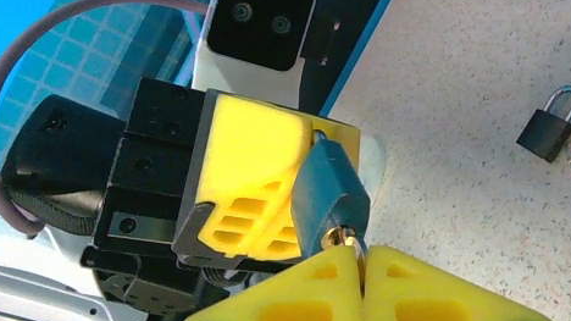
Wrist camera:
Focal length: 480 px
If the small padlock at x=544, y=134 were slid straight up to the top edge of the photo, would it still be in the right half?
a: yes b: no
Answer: a
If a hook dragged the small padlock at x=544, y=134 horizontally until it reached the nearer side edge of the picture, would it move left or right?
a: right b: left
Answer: a
